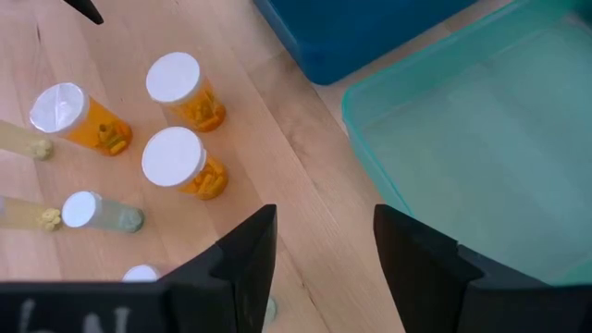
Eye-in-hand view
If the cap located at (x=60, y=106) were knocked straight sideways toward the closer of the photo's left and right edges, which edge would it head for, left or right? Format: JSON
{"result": "left"}
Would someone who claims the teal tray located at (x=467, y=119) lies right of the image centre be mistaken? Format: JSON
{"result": "no"}
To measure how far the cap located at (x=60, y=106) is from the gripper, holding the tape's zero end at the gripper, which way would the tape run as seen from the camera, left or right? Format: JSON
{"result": "left"}
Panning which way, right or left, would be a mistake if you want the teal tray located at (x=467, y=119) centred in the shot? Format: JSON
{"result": "left"}
